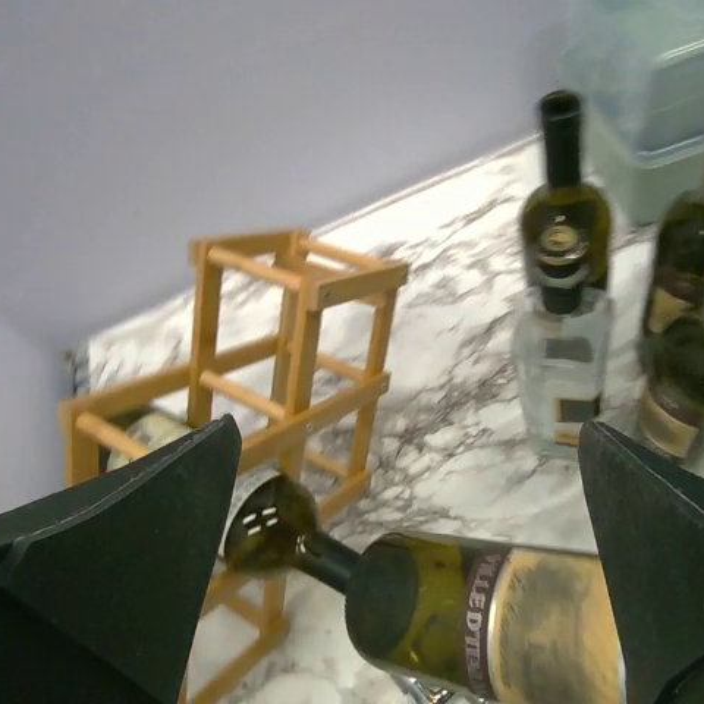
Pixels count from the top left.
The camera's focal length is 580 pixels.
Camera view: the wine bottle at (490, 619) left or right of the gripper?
right

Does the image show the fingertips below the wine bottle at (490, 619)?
no

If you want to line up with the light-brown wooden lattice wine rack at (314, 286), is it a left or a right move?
left

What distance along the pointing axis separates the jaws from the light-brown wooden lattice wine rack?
210 mm

